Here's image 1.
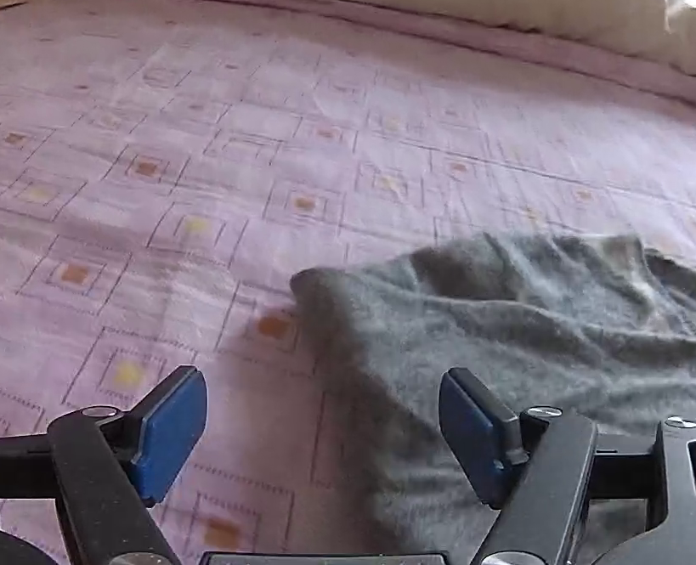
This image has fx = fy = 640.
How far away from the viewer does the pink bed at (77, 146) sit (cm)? It's roughly 30.3 cm from the lens.
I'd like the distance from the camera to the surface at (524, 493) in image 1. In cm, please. Its depth is about 7.9 cm.
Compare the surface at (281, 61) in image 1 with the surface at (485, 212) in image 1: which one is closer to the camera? The surface at (485, 212) in image 1, I think.
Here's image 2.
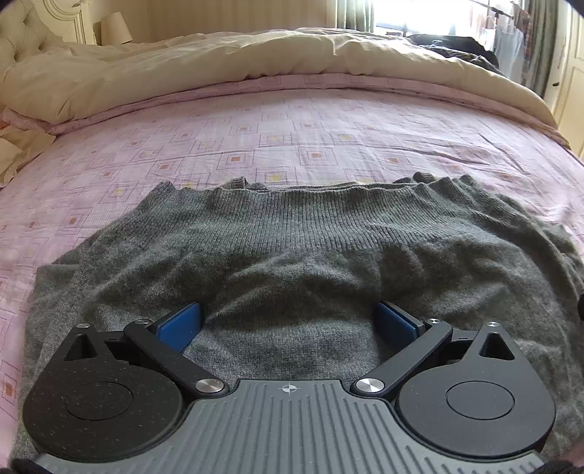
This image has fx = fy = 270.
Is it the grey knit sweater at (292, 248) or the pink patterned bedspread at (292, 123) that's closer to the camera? The grey knit sweater is the nearer one.
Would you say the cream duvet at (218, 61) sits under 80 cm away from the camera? Yep.
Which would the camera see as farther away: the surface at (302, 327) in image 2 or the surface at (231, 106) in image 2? Looks like the surface at (231, 106) in image 2.
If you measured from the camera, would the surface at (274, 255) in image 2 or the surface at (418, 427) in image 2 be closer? Should be the surface at (418, 427) in image 2.
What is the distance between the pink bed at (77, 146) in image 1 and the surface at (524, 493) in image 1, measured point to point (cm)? Best guess: 29.5 cm.
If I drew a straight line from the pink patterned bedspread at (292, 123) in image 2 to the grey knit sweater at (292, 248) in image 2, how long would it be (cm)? It's about 22.6 cm.
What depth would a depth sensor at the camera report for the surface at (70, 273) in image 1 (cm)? It's about 23.0 cm away.
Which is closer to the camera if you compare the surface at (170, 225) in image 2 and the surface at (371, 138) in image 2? The surface at (170, 225) in image 2 is in front.
